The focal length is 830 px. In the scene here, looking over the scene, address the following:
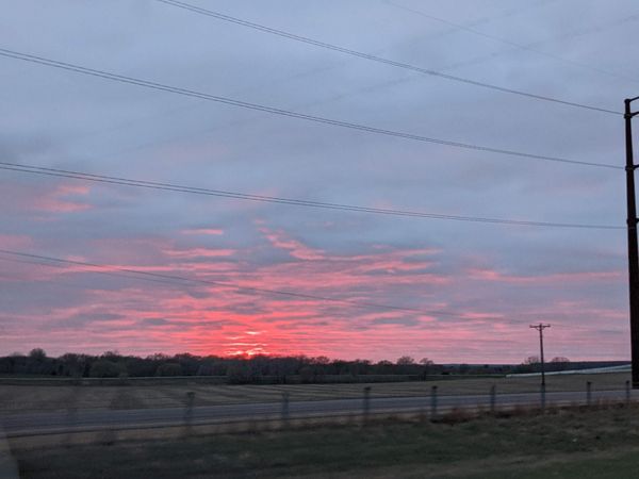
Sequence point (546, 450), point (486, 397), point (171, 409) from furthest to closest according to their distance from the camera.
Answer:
point (486, 397), point (171, 409), point (546, 450)

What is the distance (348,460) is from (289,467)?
5.63ft

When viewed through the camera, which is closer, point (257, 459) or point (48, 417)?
point (257, 459)

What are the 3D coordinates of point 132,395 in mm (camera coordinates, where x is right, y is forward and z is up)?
(-11370, 50719, -9491)

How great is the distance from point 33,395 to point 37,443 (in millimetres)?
28206

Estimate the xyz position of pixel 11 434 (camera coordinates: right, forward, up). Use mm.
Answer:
(-8522, 23047, -5402)

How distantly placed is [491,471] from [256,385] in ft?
200

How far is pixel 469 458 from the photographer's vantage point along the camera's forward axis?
19141mm

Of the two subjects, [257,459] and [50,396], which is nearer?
[257,459]

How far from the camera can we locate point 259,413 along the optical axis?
31.6 metres

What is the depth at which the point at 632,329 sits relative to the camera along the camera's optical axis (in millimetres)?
33219

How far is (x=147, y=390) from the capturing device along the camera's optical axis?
192 ft

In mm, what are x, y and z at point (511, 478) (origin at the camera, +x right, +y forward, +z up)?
(3606, 15641, -4485)

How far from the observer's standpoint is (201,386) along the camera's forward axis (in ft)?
228

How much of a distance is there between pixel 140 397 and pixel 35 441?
27293mm

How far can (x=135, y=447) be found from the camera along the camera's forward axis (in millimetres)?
18344

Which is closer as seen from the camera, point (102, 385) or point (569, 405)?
point (569, 405)

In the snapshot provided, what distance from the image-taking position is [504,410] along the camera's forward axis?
30.6 meters

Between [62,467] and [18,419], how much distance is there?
15.4m

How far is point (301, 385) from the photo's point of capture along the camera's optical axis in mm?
76938

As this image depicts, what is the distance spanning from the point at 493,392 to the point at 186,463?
18.0 metres

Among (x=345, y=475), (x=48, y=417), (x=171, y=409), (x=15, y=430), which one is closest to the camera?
(x=345, y=475)

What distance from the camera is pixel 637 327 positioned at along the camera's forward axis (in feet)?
108
